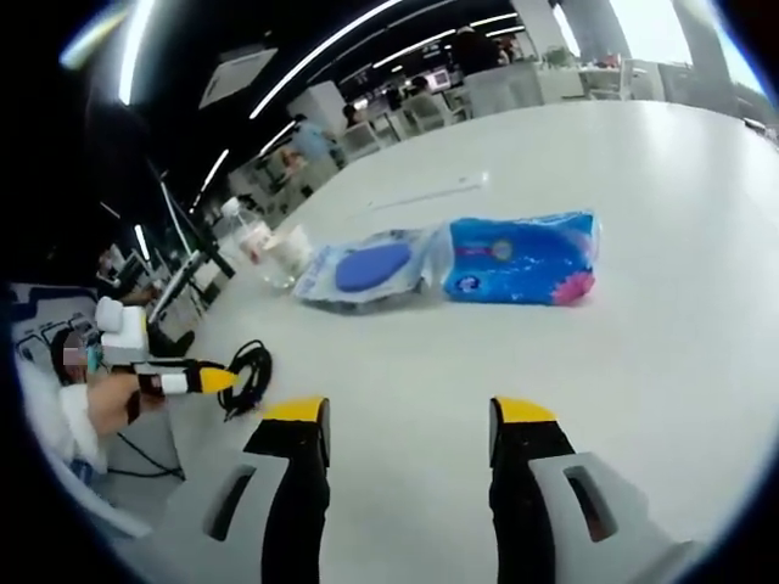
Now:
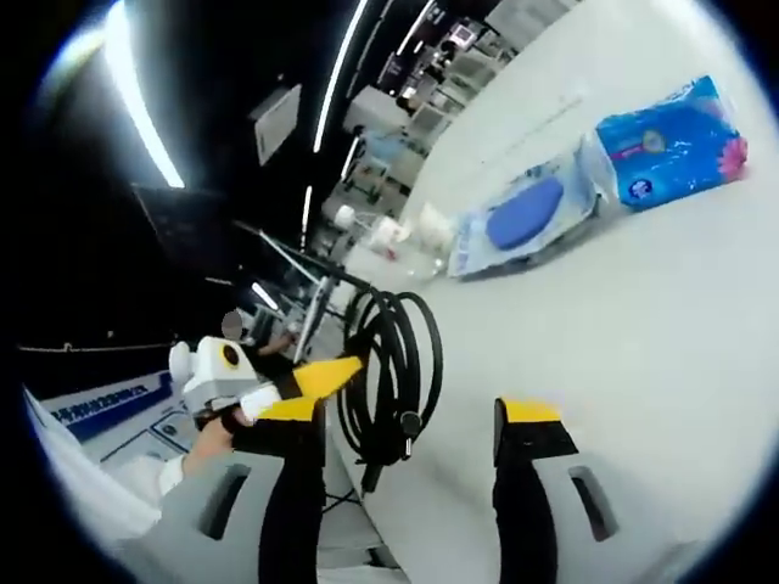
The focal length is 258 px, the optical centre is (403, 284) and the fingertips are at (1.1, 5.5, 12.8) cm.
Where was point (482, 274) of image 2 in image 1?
[317, 304]
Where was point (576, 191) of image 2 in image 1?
[415, 265]
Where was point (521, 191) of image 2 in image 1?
[378, 246]
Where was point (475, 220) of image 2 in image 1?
[331, 255]
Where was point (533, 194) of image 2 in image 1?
[385, 252]
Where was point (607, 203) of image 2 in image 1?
[429, 286]
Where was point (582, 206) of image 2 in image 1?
[409, 280]
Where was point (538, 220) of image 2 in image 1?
[376, 277]
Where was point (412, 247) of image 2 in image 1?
[273, 258]
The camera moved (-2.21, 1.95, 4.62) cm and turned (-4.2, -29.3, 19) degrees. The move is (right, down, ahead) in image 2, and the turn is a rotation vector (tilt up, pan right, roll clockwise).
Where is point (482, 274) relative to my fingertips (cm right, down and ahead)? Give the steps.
Match in image 1: (317, 304)
Lens distortion: too large to triangulate
Depth ~ 28.8 cm
Right of the camera ~ 9.1 cm
Down from the camera ~ -1.2 cm
Offset = (right, down, depth) - fingertips = (9.1, -1.2, 28.8) - (1.1, 5.5, 12.8) = (8.0, -6.7, 16.0) cm
Between the fingers? no
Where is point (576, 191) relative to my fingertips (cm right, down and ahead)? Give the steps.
Match in image 1: (415, 265)
Lens distortion: too large to triangulate
Depth ~ 17.4 cm
Right of the camera ~ 14.7 cm
Down from the camera ~ -8.0 cm
Offset = (right, down, depth) - fingertips = (14.7, -8.0, 17.4) - (1.1, 5.5, 12.8) = (13.6, -13.5, 4.6) cm
Between the fingers? no
